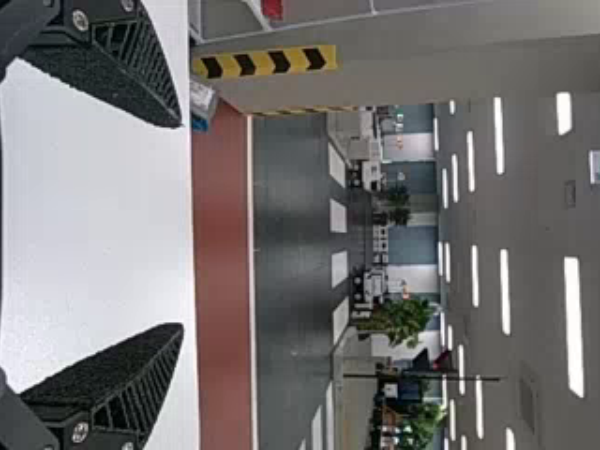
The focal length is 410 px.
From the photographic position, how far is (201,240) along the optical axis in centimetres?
250.6

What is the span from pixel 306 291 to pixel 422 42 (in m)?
3.407

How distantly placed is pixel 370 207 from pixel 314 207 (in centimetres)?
488.4

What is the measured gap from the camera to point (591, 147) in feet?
10.225

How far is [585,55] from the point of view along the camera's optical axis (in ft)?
6.417

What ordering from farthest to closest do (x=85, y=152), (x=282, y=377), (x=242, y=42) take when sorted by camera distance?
1. (x=282, y=377)
2. (x=242, y=42)
3. (x=85, y=152)

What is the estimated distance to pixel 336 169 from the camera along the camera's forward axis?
24.070 ft

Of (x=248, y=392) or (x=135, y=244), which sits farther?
(x=248, y=392)

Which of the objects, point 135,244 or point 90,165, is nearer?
point 90,165

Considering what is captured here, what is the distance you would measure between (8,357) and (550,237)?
471.9cm

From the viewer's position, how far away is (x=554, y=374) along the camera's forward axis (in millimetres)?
4056

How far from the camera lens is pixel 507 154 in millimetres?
5575

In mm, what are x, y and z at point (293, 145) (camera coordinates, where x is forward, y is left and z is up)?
(4519, 60, 880)

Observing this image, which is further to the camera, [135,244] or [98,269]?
[135,244]

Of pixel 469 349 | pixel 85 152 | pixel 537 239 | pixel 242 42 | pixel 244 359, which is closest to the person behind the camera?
pixel 85 152

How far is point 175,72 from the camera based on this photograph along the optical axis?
0.555m

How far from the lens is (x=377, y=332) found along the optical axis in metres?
8.349

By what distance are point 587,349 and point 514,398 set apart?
259.5 centimetres

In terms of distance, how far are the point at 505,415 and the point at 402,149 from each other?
6.049 m

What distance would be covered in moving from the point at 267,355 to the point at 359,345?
16.802 ft

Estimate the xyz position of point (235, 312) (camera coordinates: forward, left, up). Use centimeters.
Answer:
(294.5, 44.8, -61.7)

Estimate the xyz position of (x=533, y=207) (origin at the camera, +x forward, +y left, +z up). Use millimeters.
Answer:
(4569, -2777, 213)

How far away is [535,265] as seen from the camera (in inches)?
178.35
